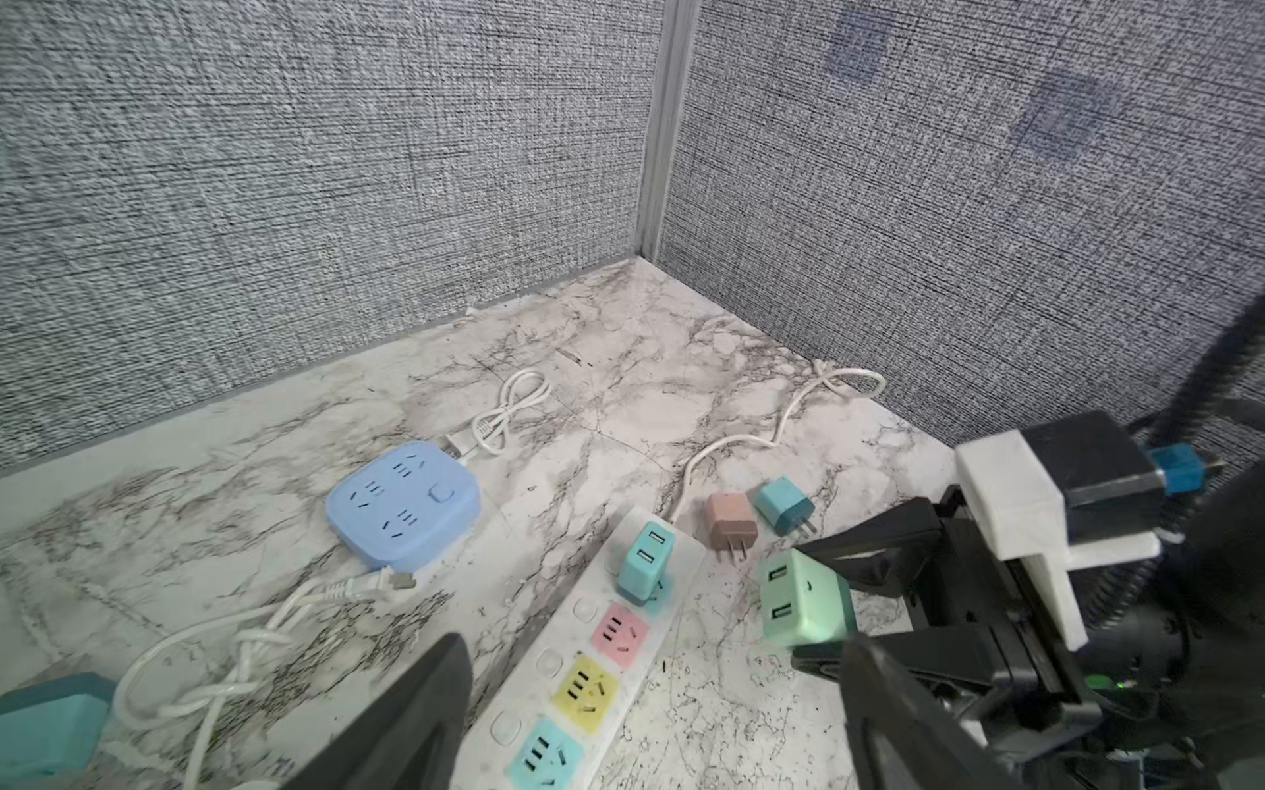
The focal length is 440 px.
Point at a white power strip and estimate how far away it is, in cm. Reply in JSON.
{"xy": [542, 736], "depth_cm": 26.9}
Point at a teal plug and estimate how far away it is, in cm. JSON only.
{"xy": [806, 596], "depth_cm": 20.2}
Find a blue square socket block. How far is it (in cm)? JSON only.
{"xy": [402, 508], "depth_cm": 35.5}
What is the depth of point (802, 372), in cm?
63.6
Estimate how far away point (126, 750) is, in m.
0.26
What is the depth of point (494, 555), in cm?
37.3
